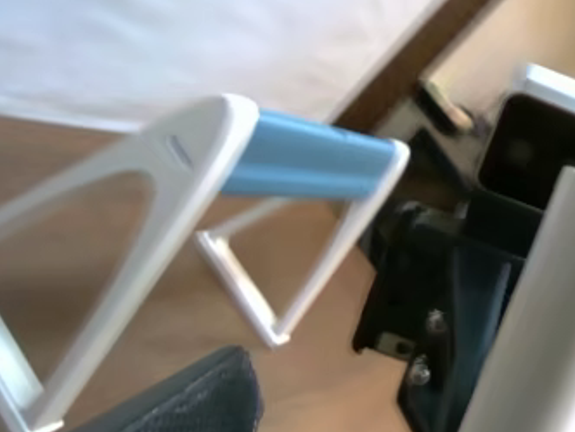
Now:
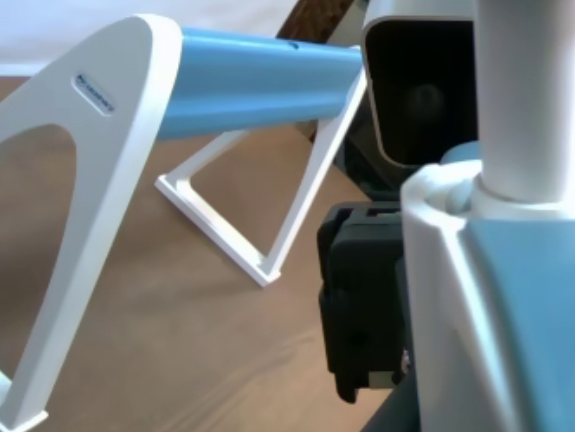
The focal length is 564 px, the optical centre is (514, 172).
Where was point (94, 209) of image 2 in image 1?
[158, 241]
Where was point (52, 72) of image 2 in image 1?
[152, 130]
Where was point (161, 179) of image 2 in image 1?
[205, 234]
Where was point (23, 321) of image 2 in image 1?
[62, 338]
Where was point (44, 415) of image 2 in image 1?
[60, 424]
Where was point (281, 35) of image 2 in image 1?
[334, 124]
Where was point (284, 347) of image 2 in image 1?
[278, 409]
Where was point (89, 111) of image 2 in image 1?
[173, 163]
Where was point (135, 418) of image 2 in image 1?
out of view
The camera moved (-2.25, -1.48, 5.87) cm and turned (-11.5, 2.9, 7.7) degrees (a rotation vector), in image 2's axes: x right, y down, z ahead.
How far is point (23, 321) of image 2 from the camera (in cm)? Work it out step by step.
Match in image 1: (62, 338)
Lens distortion: too large to triangulate
Depth ~ 41.7 cm
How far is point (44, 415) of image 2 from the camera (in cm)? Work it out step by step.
Match in image 1: (60, 424)
Lens distortion: too large to triangulate
Depth ~ 37.8 cm
